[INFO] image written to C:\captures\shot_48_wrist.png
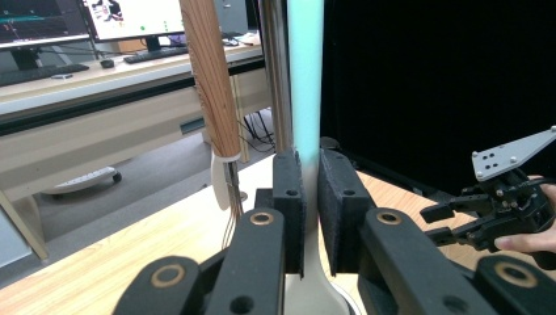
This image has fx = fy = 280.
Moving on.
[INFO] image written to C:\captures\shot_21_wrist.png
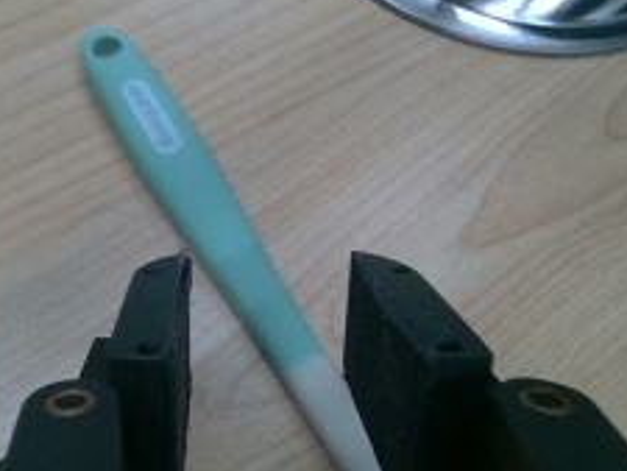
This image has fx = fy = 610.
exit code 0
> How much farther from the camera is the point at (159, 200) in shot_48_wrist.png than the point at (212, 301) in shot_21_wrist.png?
146.0cm.
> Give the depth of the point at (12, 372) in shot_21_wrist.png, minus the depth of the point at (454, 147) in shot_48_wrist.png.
-97.1cm.
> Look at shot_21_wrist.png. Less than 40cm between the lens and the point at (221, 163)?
Yes.
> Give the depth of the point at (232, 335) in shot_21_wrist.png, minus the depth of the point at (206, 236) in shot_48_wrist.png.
-36.6cm.
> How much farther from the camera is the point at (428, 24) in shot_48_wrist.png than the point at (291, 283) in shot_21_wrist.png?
89.4cm.
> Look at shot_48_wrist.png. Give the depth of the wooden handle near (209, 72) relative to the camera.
~14.5cm.
